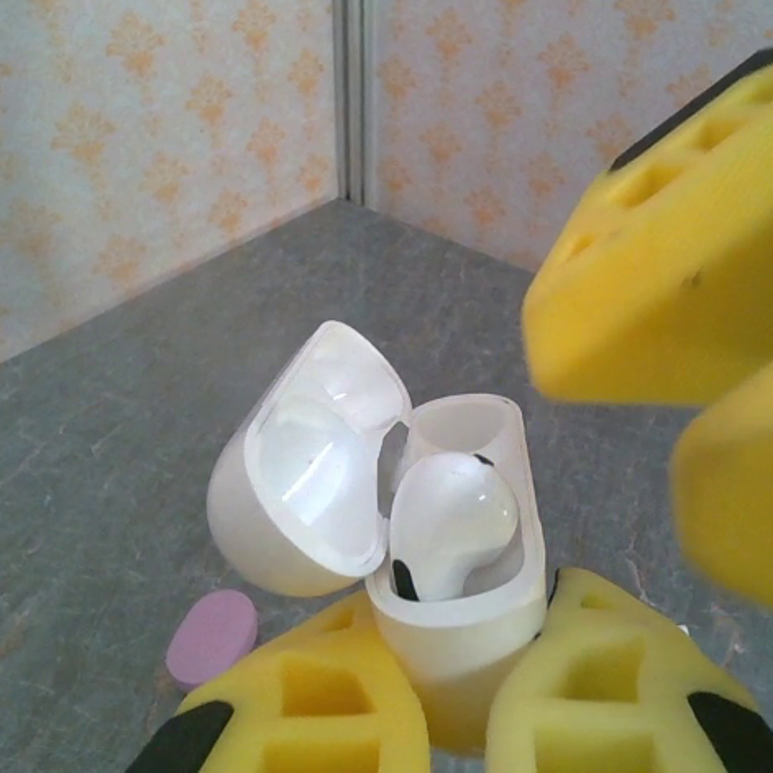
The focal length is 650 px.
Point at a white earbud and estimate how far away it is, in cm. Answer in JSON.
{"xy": [453, 514], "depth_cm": 7.2}
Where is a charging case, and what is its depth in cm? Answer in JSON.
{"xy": [296, 519], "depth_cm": 6.6}
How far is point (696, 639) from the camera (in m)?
0.424
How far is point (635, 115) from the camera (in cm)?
65.9
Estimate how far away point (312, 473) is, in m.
0.076
